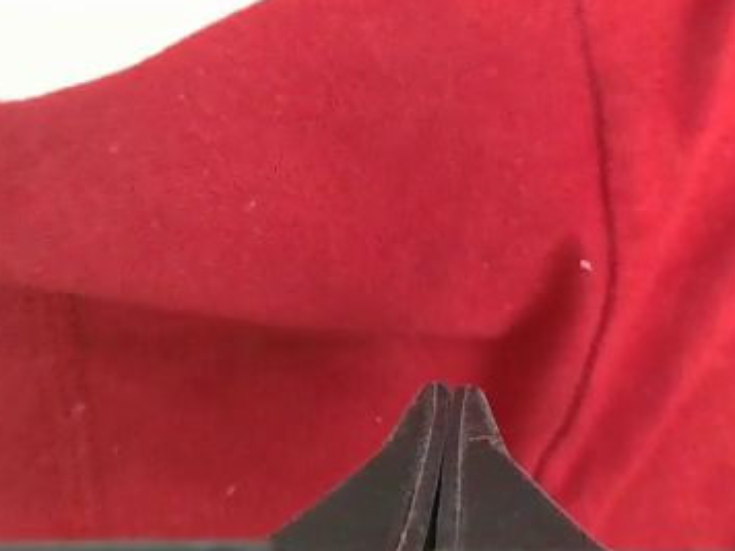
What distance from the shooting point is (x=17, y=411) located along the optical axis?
0.17 m

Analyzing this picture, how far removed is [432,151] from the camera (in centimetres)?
17.4

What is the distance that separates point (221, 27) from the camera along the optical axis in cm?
16.7

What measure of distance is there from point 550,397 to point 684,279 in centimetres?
4.4

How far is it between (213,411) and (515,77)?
3.79 inches

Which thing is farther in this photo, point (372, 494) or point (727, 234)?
point (727, 234)

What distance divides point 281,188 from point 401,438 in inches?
2.79

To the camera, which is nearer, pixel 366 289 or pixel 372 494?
pixel 372 494

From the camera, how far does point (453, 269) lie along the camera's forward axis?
17.6 centimetres

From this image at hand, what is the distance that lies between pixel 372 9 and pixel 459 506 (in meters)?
0.12

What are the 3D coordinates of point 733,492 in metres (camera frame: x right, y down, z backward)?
(0.095, 0.056, -0.196)

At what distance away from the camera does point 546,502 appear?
0.09 m

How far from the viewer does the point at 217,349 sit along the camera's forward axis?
17.3 centimetres

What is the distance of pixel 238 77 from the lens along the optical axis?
0.549 ft

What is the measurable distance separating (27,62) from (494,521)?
126 mm

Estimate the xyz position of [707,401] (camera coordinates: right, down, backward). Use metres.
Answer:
(0.085, 0.032, -0.192)

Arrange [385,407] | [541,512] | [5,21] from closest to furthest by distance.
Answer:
[541,512], [5,21], [385,407]

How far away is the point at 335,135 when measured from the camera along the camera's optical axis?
0.559 feet

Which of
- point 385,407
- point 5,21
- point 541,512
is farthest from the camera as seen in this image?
point 385,407

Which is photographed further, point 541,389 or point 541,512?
point 541,389

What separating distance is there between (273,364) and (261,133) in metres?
0.05

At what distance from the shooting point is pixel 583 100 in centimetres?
18.0

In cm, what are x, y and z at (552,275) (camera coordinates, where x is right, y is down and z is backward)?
(4.2, 0.0, -17.9)
